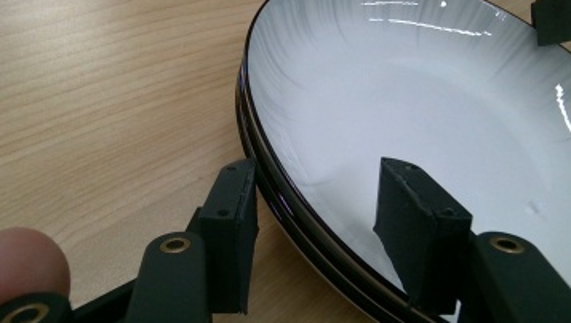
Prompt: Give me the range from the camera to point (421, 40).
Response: 188 millimeters.

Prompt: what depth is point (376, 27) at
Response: 181 millimeters.

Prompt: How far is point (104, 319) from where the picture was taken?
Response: 60 millimeters.

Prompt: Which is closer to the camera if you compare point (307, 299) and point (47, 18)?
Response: Point (307, 299).

